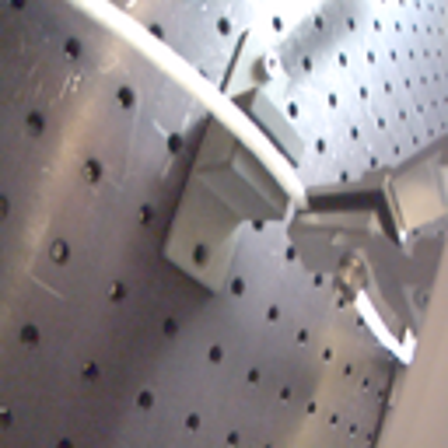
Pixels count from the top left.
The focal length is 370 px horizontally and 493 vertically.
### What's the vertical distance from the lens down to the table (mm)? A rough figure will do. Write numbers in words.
One hundred thirty millimetres.

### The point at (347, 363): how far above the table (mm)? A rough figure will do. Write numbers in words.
Zero millimetres.

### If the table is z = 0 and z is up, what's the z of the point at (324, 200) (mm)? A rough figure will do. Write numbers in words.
Forty-five millimetres.

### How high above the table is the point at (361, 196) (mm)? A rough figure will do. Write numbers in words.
Sixty-one millimetres.

